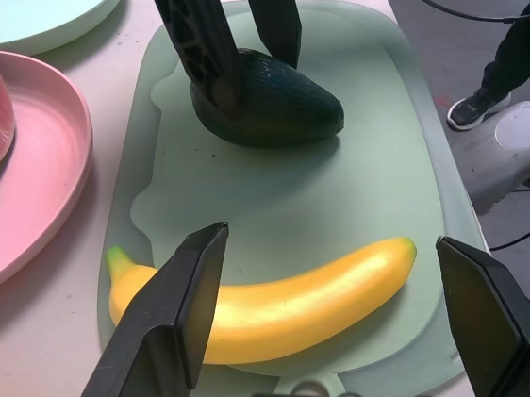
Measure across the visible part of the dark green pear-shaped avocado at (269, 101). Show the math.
Actual size: about 5.3 cm
Edge pixels: (245, 145), (290, 66)
Apparent size = sqrt((290 - 245)^2 + (145 - 66)^2) = 91 px
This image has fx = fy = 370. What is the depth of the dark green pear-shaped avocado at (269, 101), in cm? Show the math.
Distance from the camera = focal length * actual size / apparent size = 370 * 5.3 / 91 = 21.5 cm
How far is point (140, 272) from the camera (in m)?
0.174
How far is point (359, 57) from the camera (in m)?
0.286
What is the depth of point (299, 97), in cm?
21.1
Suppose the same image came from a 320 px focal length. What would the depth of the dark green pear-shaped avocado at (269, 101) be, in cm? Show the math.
Distance from the camera = focal length * actual size / apparent size = 320 * 5.3 / 91 = 18.6 cm
